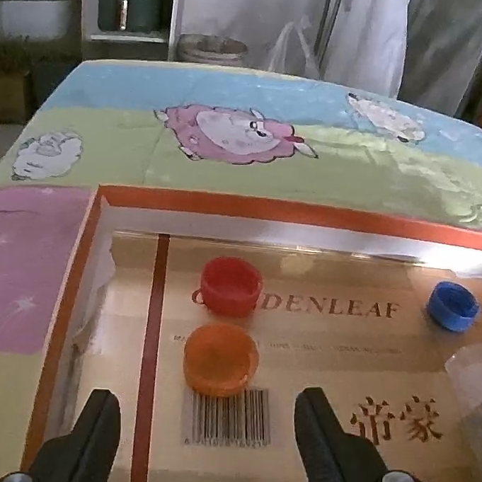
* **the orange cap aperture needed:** 3 cm
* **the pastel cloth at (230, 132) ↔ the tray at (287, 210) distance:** 14 cm
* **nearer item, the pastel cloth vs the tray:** the tray
